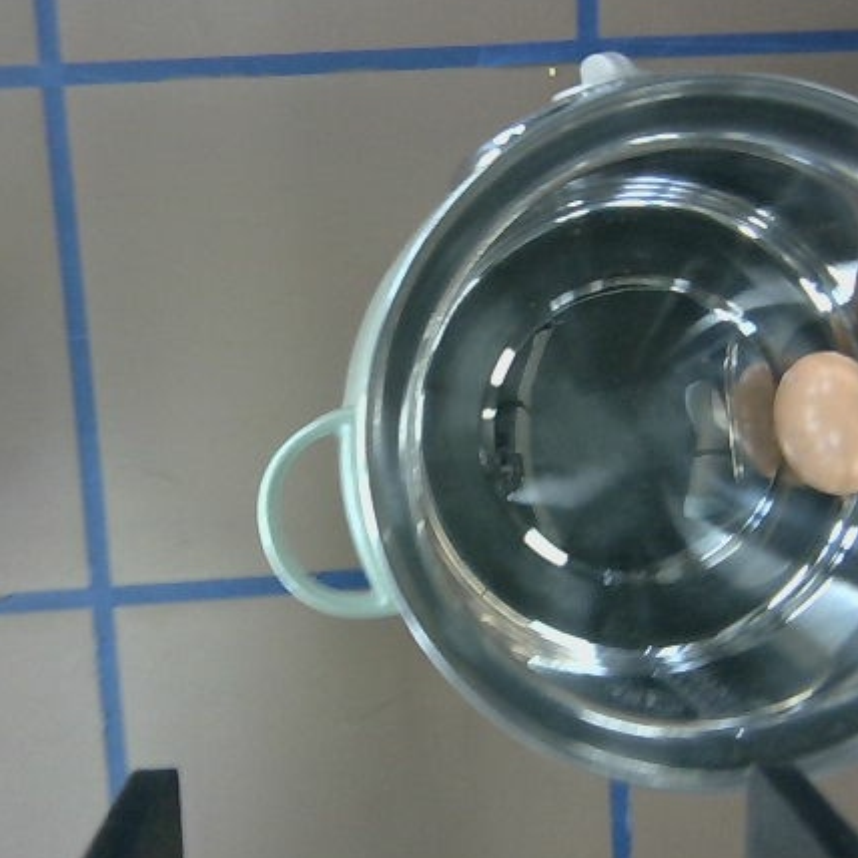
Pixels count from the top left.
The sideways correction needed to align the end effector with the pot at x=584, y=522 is 75 millimeters to the right.
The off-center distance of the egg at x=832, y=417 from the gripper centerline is 165 millimeters to the right.
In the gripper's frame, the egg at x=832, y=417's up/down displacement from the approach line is 50 millimeters up.
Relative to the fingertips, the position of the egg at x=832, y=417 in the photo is higher.
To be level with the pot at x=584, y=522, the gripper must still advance 249 millimeters.
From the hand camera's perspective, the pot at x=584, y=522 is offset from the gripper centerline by 2 millimeters up.
